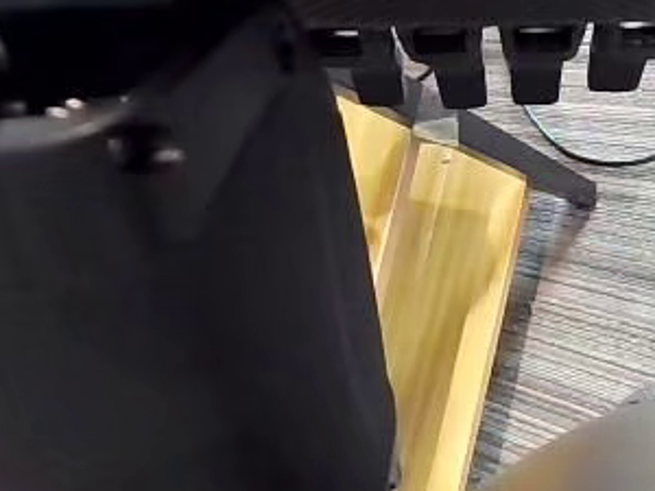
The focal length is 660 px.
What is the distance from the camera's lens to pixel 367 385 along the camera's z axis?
0.071m

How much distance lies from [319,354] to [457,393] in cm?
53.9

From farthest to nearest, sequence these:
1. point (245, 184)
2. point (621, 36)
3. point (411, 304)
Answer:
point (411, 304)
point (621, 36)
point (245, 184)

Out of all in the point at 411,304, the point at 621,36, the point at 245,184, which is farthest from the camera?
the point at 411,304

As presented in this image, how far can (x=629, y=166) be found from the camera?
0.586 metres

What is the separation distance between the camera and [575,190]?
0.578m

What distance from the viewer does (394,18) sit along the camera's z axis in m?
0.071

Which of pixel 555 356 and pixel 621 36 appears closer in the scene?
pixel 621 36

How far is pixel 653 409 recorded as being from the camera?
10.4cm

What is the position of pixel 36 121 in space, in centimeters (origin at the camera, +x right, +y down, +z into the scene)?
(-1.9, -0.9, 4.8)

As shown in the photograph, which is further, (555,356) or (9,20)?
(555,356)

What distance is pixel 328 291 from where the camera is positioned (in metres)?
0.063

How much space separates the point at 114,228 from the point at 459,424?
1.847ft

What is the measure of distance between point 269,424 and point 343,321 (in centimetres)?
1.1

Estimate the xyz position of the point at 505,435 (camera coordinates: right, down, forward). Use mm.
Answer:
(175, 188, 647)

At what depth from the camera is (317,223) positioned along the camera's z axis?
6.2 cm

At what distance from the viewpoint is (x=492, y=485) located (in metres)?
0.091

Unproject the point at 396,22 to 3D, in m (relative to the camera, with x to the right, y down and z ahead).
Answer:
(0.008, -0.025, 0.072)

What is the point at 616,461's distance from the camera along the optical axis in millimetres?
88

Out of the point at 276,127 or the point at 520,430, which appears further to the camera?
the point at 520,430

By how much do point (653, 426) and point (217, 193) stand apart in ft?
0.263

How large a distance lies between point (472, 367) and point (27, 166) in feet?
1.824

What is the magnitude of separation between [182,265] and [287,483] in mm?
23
